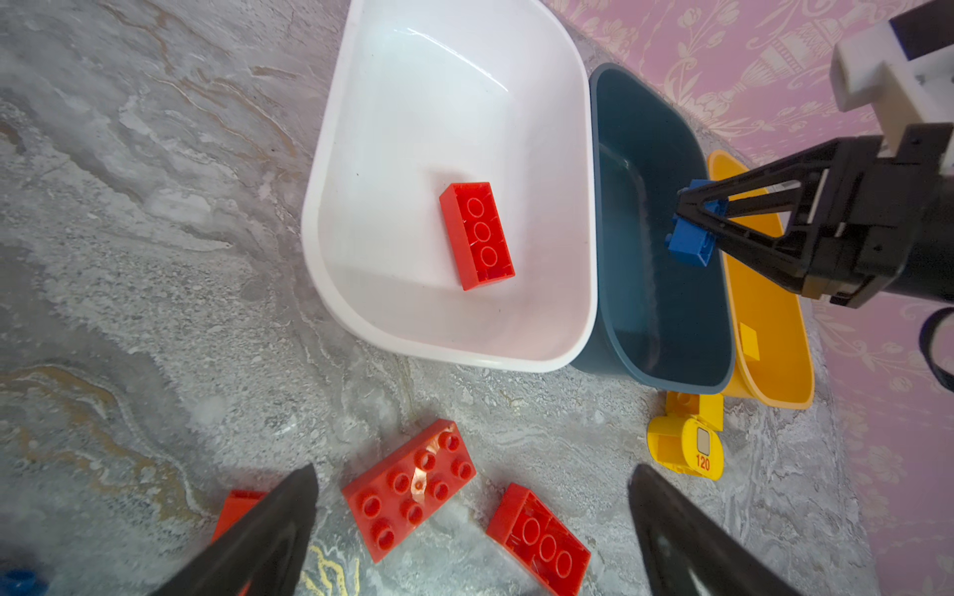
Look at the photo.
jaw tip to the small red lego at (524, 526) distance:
0.133 metres
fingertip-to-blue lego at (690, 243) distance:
0.214 metres
